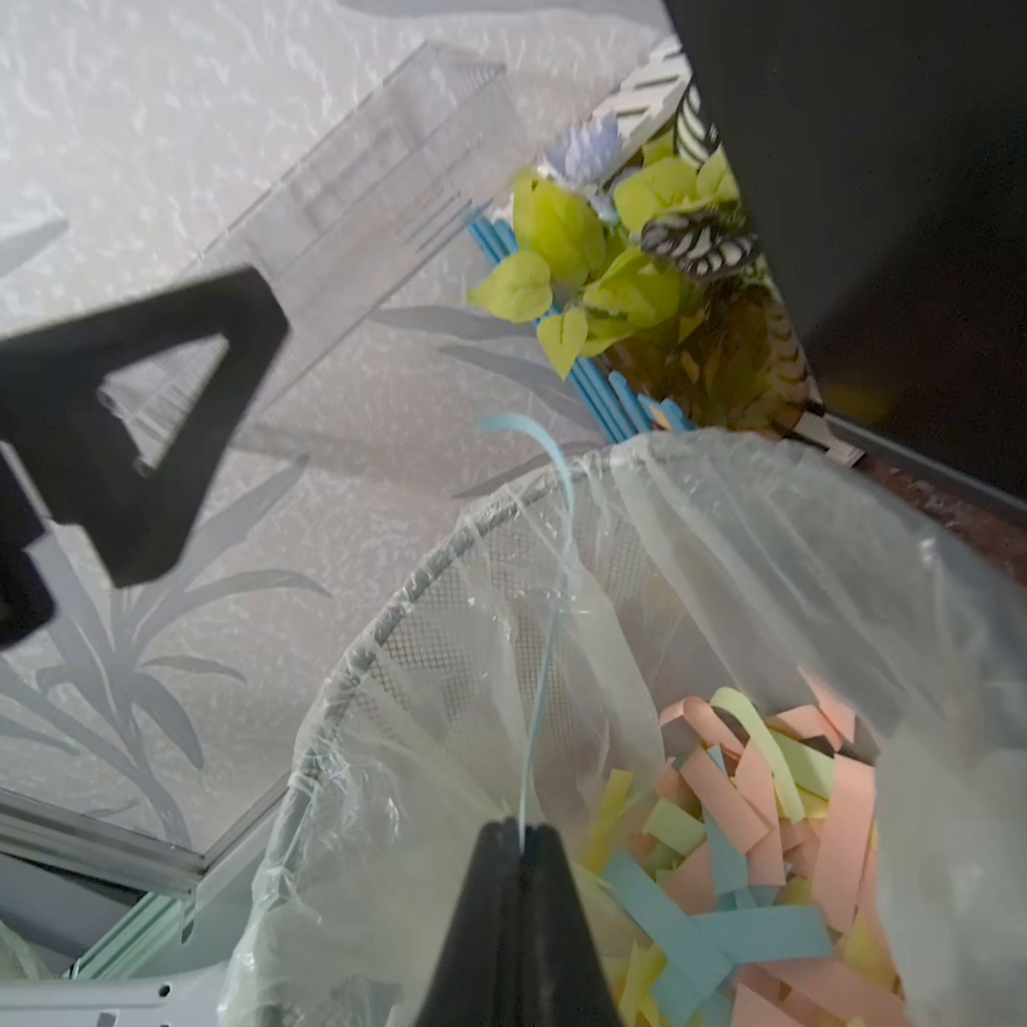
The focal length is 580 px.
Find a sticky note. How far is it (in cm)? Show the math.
Position in the image: (781, 932)
Opposite edges: (711, 939), (825, 929)
Apparent size = √((825 − 711)² + (939 − 929)²) = 114 px
Physical size ≈ 5.2 cm
Distance from the camera = focal length × physical size / apparent size = 580 × 5.2 / 114 = 26.5 cm
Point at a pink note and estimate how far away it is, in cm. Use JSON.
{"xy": [844, 843], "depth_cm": 24.6}
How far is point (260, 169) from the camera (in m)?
0.422
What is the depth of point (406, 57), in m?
0.422
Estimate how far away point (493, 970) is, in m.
0.064
